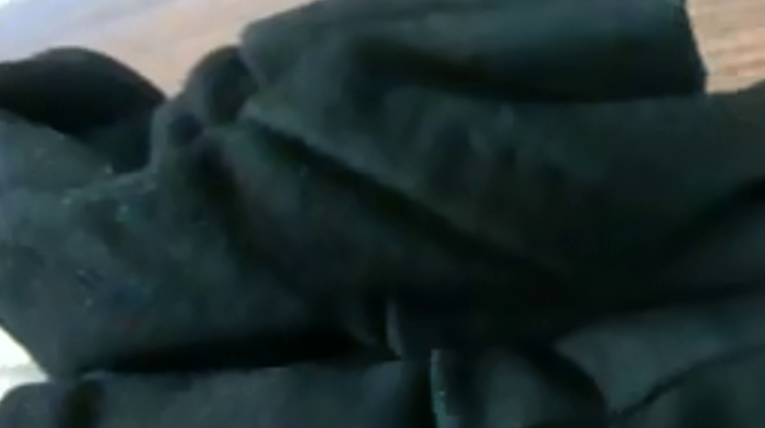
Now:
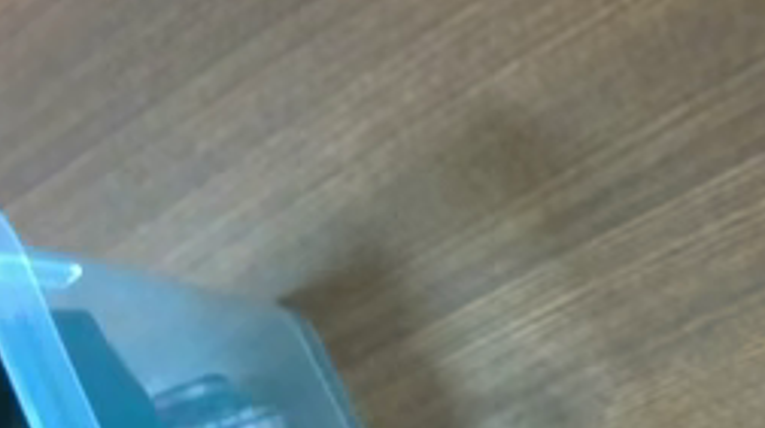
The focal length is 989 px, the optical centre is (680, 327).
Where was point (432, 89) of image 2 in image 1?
out of view
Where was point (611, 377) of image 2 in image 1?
out of view
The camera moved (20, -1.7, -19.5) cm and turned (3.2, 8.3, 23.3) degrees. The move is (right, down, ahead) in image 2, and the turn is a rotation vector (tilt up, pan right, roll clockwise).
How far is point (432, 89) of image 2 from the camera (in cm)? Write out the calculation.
In image 1: out of view, so can't triangulate
Depth by eye ≈ 34.9 cm
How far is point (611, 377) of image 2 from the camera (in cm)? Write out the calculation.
In image 1: out of view, so can't triangulate
Depth by eye ≈ 32.7 cm
